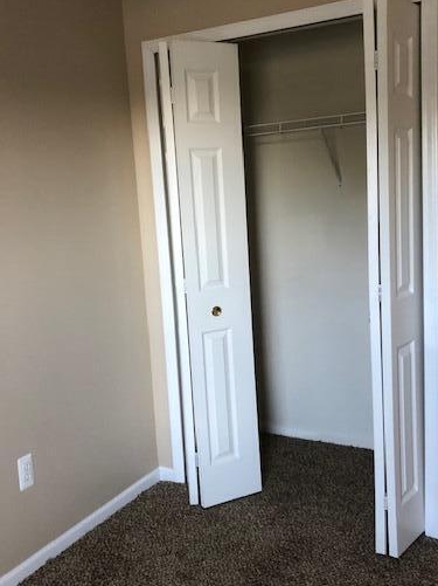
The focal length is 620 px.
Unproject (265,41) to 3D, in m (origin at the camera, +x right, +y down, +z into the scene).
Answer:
(0.26, -1.41, 3.48)

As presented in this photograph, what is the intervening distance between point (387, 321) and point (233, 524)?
1.19 metres

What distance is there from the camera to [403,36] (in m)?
2.31

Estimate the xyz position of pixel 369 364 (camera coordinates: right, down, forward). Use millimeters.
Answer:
(861, 407, 3510)

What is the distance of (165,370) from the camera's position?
3.20 m

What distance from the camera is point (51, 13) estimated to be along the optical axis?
2629 millimetres

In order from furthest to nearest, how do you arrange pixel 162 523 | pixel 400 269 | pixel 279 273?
pixel 279 273 → pixel 162 523 → pixel 400 269

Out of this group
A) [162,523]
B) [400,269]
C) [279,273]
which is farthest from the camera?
[279,273]

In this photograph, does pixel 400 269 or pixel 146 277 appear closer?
pixel 400 269

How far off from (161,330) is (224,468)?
29.7 inches

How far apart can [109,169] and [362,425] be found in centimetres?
200

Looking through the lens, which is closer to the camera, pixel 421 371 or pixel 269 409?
pixel 421 371

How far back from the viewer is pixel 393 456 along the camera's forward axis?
2.43 m

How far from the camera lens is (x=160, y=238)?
3.09 metres

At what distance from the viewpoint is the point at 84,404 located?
2829mm

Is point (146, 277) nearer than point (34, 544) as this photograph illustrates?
No

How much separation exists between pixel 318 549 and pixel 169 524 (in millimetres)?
700

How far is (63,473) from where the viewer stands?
272cm

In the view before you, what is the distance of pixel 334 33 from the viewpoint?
130 inches

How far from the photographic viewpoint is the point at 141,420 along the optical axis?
126 inches

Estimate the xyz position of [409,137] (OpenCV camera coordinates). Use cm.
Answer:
(74, -61, 240)

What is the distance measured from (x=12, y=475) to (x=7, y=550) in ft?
0.95

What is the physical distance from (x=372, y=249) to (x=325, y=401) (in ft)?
5.06
